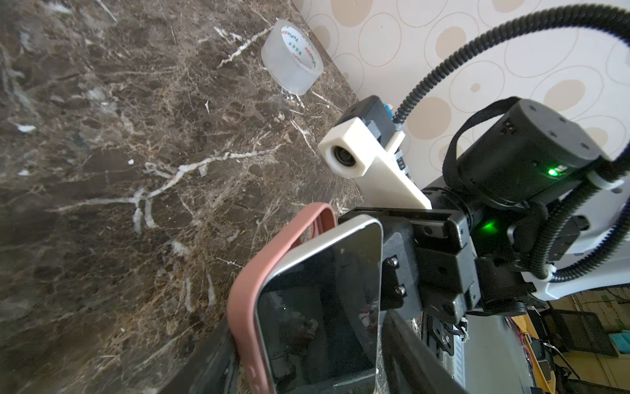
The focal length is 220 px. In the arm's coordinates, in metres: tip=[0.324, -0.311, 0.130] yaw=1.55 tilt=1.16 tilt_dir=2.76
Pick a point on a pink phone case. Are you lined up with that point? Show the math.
Pink phone case: at (241, 327)
Going straight down, the gripper lands at: (213, 336)
Error right in the picture ≈ -0.033 m (measured parallel to the ground, though from here the point appears right of the landing spot)
Error up in the picture ≈ -0.003 m
Picture right, in the arm's axes = (cos(yaw), sin(yaw)) = (cos(1.55), sin(1.55)) = (0.021, 1.000)
Picture up, in the arm's axes = (-sin(yaw), cos(yaw)) = (-1.000, 0.021)
Move = error right · picture right + error up · picture up = -0.033 · (0.021, 1.000) + (-0.003) · (-1.000, 0.021) = (0.002, -0.033) m
New position = tip + move = (0.324, -0.311) + (0.002, -0.033) = (0.326, -0.344) m
Distance to move = √(0.002² + (-0.033)²) = 0.033 m
Lined up (within 0.02 m)? 0.033 ≥ 0.02, so no
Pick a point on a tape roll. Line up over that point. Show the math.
Tape roll: at (292, 59)
Going straight down, the gripper lands at: (213, 336)
Error right in the picture ≈ 0.023 m
Error up in the picture ≈ 0.332 m
Picture right, in the arm's axes = (cos(yaw), sin(yaw)) = (cos(1.55), sin(1.55)) = (0.021, 1.000)
Picture up, in the arm's axes = (-sin(yaw), cos(yaw)) = (-1.000, 0.021)
Move = error right · picture right + error up · picture up = 0.023 · (0.021, 1.000) + 0.332 · (-1.000, 0.021) = (-0.332, 0.030) m
New position = tip + move = (0.324, -0.311) + (-0.332, 0.030) = (-0.008, -0.281) m
Distance to move = √((-0.332)² + 0.030²) = 0.333 m
Already lined up (within 0.02 m)? 0.333 ≥ 0.02, so no
